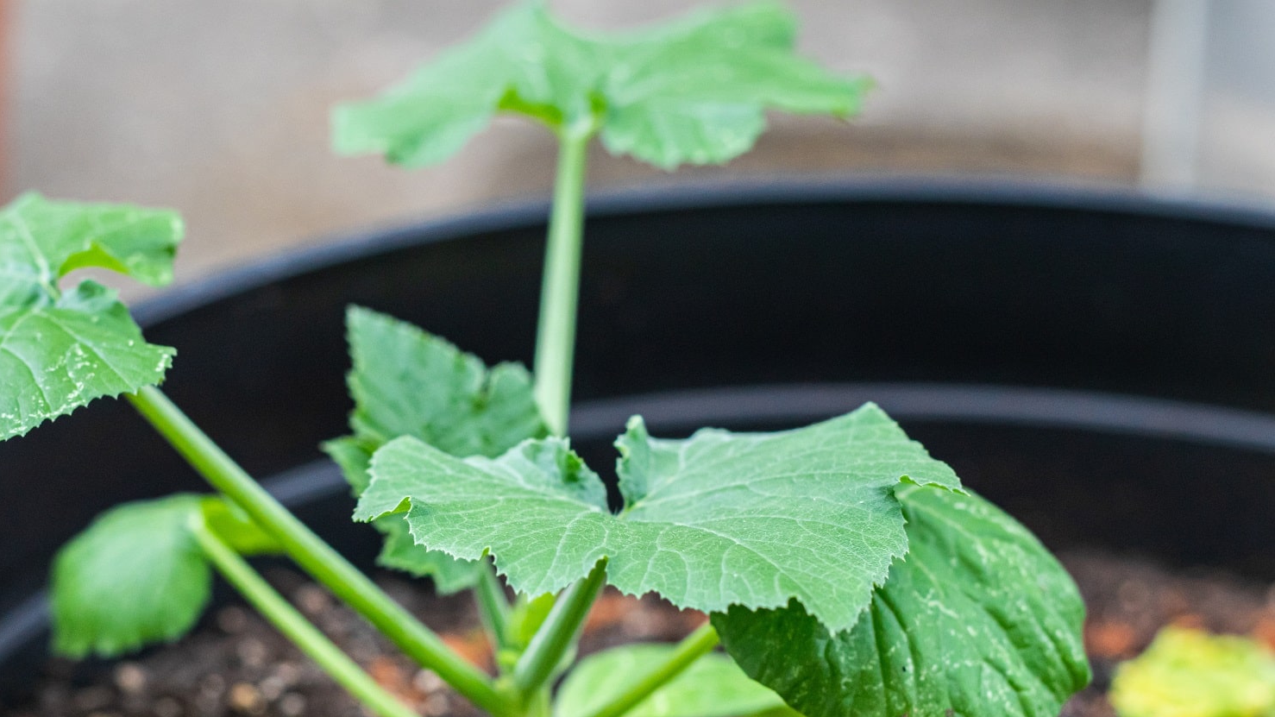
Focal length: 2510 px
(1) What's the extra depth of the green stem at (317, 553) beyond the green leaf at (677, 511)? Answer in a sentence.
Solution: The distance from the camera to the green stem at (317, 553) exceeds that to the green leaf at (677, 511) by 67 millimeters.
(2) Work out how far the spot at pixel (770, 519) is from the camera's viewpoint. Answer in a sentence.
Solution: The scene depth at the spot at pixel (770, 519) is 418 millimeters.
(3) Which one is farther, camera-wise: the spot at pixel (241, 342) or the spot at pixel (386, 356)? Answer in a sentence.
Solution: For the spot at pixel (241, 342) versus the spot at pixel (386, 356), the deeper object is the spot at pixel (241, 342).
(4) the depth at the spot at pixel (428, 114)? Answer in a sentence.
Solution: The estimated depth of the spot at pixel (428, 114) from the camera is 589 millimeters.
